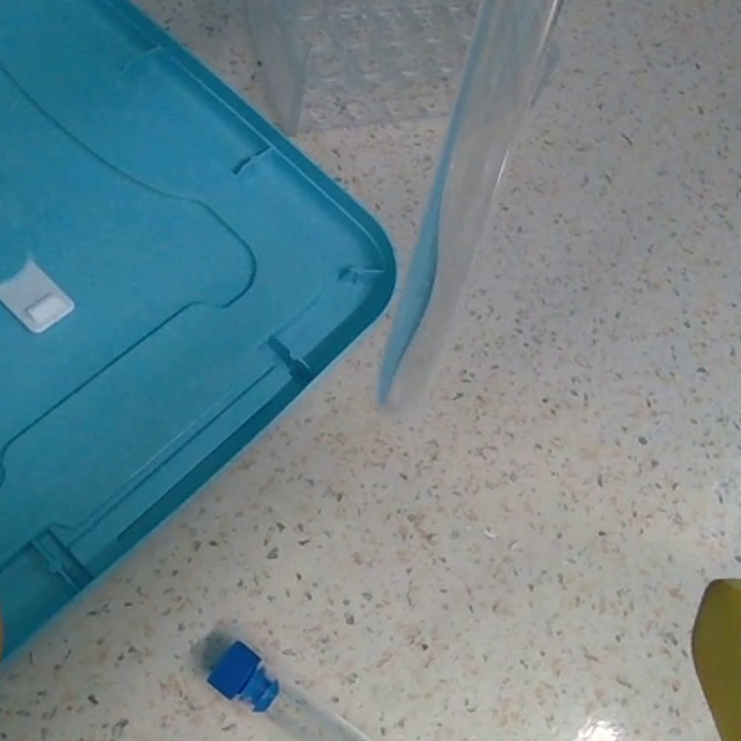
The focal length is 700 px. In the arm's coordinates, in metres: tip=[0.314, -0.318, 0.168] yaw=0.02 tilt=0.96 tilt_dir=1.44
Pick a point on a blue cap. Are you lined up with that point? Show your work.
Blue cap: pixel (238, 675)
Where the gripper would land, going straight down: (252, 673)
Offset right in the image ≈ -0.004 m
Offset up in the image ≈ 0.000 m
Image right, in the arm's axes = (cos(yaw), sin(yaw)) = (cos(0.02), sin(0.02)) = (1.000, 0.020)
Image up, in the arm's axes = (-sin(yaw), cos(yaw)) = (-0.020, 1.000)
Move = offset right · image right + offset up · image up = -0.004 · (1.000, 0.020) + 0.000 · (-0.020, 1.000) = (-0.004, 0.000) m
Goal = tip + move = (0.314, -0.318) + (-0.004, 0.000) = (0.310, -0.318) m
Length of the move = √((-0.004)² + 0.000²) = 0.004 m
Lined up (within 0.02 m)? 0.004 < 0.02, so yes
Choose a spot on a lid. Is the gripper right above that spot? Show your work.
Lid: pixel (54, 273)
Where the gripper would land, going straight down: (252, 673)
Offset right in the image ≈ -0.084 m
Offset up in the image ≈ 0.140 m
Image right, in the arm's axes = (cos(yaw), sin(yaw)) = (cos(0.02), sin(0.02)) = (1.000, 0.020)
Image up, in the arm's axes = (-sin(yaw), cos(yaw)) = (-0.020, 1.000)
Move = offset right · image right + offset up · image up = -0.084 · (1.000, 0.020) + 0.140 · (-0.020, 1.000) = (-0.087, 0.138) m
Goal = tip + move = (0.314, -0.318) + (-0.087, 0.138) = (0.227, -0.180) m
Length of the move = √((-0.087)² + 0.138²) = 0.163 m
Lined up (within 0.02 m)? 0.163 ≥ 0.02, so no
